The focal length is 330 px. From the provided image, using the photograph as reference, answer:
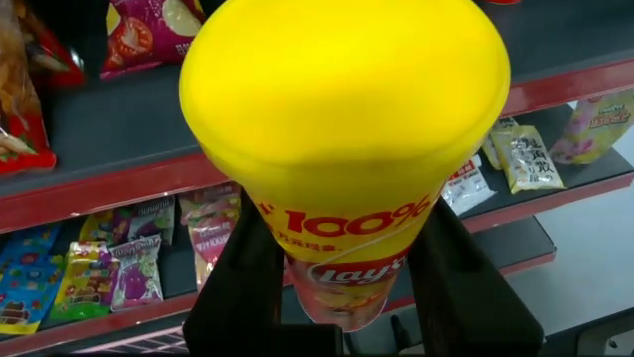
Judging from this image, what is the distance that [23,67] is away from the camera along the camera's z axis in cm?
36.1

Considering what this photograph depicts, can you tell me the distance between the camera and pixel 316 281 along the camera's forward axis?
0.091m

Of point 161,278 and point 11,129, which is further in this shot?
point 161,278

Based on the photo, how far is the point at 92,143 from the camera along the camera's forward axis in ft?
1.168

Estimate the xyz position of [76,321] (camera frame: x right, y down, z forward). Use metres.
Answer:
(-0.482, 0.286, 0.633)

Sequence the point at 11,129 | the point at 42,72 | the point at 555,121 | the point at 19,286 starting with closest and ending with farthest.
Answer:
1. the point at 11,129
2. the point at 42,72
3. the point at 19,286
4. the point at 555,121

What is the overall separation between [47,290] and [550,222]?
1486 millimetres

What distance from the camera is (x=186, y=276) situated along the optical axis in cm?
68.5

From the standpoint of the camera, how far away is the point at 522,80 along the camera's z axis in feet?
1.230

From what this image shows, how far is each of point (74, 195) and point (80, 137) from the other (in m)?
0.073

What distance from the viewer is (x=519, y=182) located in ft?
2.518

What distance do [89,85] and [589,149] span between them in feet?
3.362

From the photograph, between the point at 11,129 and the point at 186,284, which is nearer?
the point at 11,129

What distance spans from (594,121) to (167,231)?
100.4 cm

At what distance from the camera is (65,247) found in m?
0.723

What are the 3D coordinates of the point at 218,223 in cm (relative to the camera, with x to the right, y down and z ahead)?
(-21.7, 10.0, 70.5)

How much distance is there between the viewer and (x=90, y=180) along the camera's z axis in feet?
1.079

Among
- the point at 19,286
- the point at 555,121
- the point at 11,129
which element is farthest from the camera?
the point at 555,121

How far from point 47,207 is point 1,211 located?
42mm

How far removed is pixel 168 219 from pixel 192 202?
6.6 centimetres

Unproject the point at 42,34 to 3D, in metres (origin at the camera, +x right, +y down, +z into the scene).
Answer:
(-0.348, -0.183, 0.408)

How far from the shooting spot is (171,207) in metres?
0.770

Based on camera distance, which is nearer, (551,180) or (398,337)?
(551,180)
